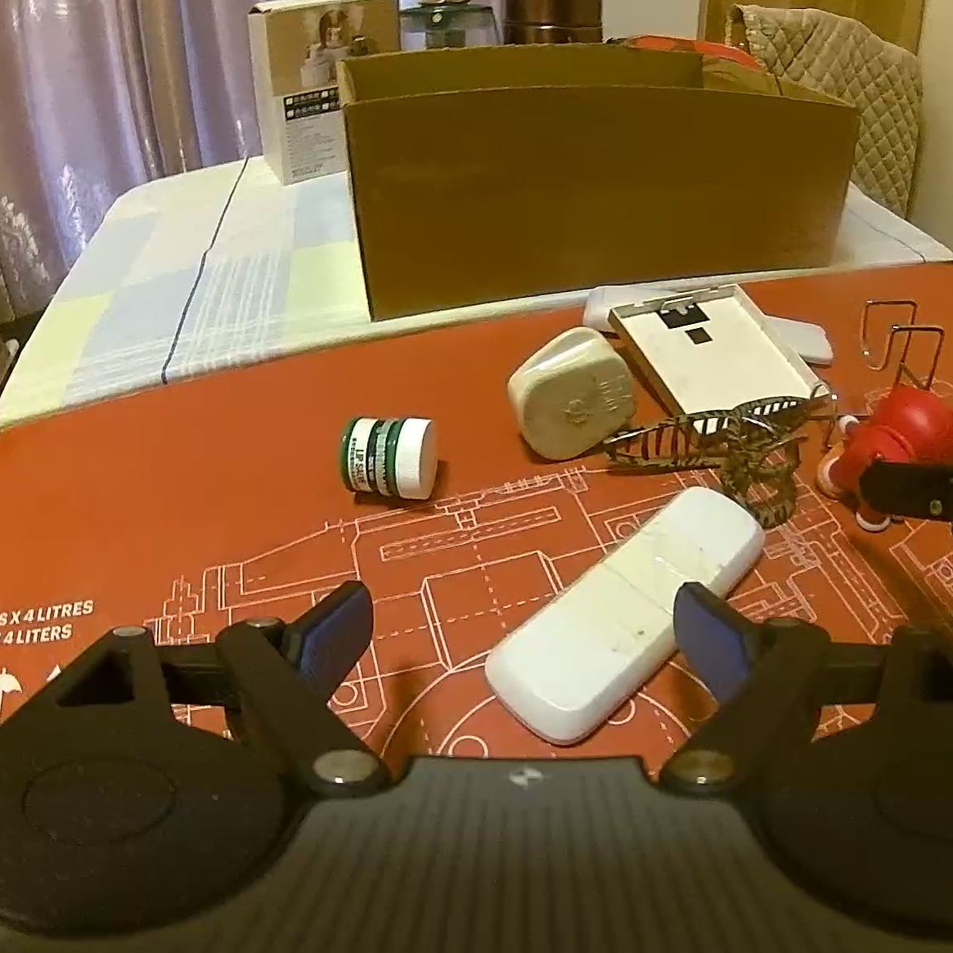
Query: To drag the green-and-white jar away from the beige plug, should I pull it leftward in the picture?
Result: yes
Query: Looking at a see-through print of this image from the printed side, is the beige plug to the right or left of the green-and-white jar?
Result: right
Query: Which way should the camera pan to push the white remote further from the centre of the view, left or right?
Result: left
